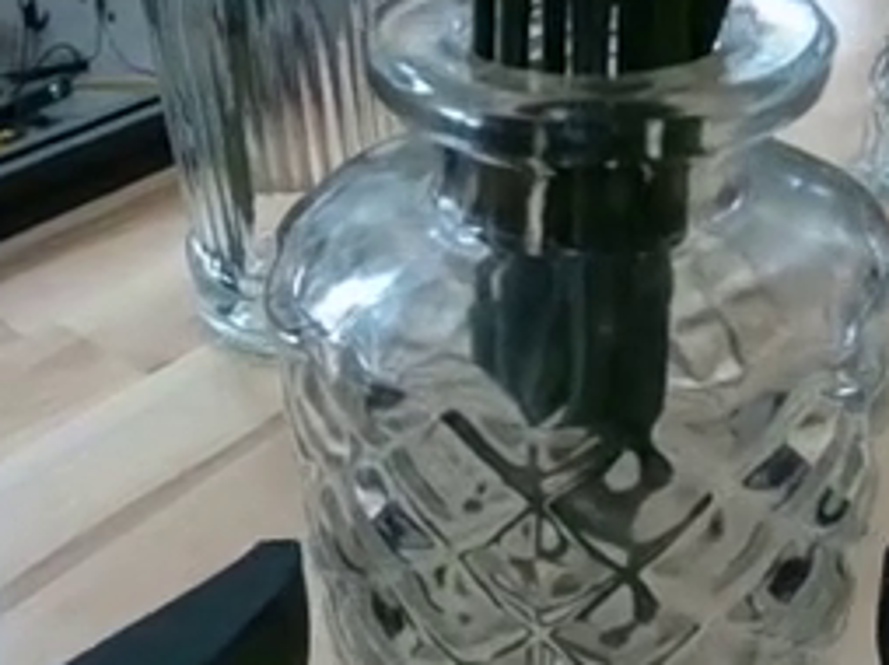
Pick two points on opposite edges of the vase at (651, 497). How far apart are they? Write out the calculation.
Actual size ≈ 4.8 cm
Edge pixels: (304, 489), (868, 503)
Size in pixels = √((868 - 304)² + (503 - 489)²) = 564 px
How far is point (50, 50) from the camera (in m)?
2.959
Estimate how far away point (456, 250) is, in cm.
8.2
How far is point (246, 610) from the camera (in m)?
0.089
